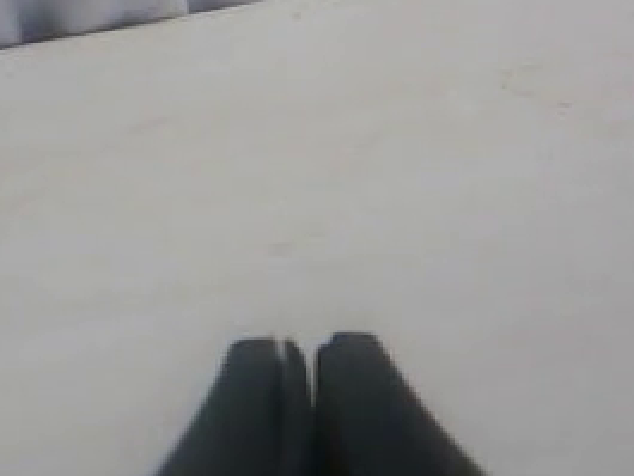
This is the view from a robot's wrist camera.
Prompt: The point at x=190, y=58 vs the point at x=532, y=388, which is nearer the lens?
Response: The point at x=532, y=388

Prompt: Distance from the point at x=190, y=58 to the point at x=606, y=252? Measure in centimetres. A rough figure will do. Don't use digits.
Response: Twenty-seven centimetres

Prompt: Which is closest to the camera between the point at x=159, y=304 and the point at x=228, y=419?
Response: The point at x=228, y=419

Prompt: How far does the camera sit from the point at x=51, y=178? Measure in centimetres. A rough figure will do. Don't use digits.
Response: Fifty-four centimetres

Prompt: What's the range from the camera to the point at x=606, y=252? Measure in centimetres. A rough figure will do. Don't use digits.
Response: Forty-five centimetres

